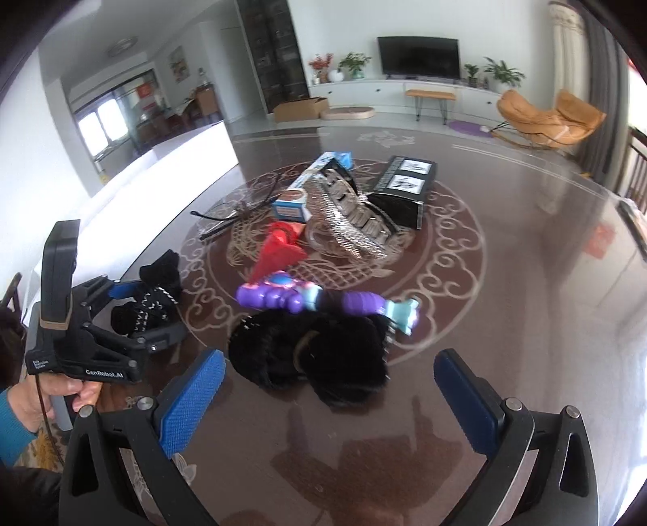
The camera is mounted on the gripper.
The spot at pixel (363, 144) appears at a camera distance of 40cm.
The spot at pixel (208, 339) lies at roughly 19cm from the camera.
Comparing the spot at pixel (212, 145) with the spot at pixel (289, 414), the object at greater depth is the spot at pixel (212, 145).
